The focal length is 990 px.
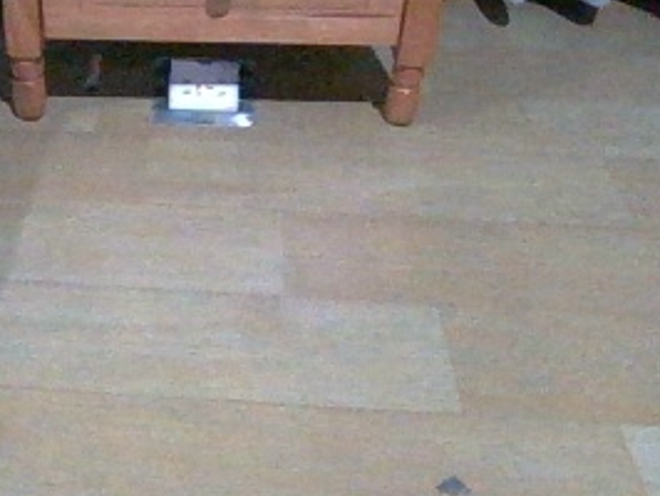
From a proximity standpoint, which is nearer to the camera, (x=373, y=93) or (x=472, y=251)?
(x=472, y=251)

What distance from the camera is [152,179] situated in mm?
1012

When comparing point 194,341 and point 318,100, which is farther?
point 318,100

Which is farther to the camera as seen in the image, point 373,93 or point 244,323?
point 373,93

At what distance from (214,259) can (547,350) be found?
0.299m

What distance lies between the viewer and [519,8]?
142.2 centimetres

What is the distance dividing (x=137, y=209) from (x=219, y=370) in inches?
9.07

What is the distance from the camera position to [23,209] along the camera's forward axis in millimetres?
952

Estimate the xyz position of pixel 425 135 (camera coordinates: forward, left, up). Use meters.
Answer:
(1.131, -0.105, 0.128)

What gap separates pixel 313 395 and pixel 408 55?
40.3 centimetres

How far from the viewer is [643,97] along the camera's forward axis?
1246mm

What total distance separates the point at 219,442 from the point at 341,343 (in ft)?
0.496

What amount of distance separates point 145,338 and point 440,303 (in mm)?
264

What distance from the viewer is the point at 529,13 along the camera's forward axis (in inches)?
55.87

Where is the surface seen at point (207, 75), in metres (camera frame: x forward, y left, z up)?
(1.140, 0.143, 0.201)

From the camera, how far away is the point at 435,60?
1.270 metres

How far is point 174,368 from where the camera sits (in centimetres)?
81.2

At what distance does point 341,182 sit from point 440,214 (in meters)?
0.107

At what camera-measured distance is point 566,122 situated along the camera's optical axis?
1.182 meters

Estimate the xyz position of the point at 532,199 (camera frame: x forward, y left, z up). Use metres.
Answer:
(1.052, -0.203, 0.052)

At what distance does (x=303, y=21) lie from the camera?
999 mm
